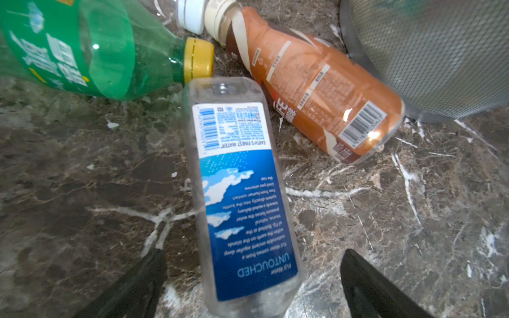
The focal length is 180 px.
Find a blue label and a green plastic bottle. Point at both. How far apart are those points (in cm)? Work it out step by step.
Blue label: at (236, 193), depth: about 9.0 cm
Green plastic bottle: at (96, 49), depth: about 9.2 cm
Difference across the image: about 10.1 cm
Depth difference = 9.2 - 9.0 = 0.2 cm
Distance = sqrt(difference across the image^2 + depth difference^2) = sqrt(10.1^2 + 0.2^2) = 10.1 cm
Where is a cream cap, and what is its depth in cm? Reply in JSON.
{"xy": [216, 19], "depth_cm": 14.4}
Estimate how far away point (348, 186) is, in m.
0.168
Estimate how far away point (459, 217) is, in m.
0.192
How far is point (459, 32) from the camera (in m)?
0.137
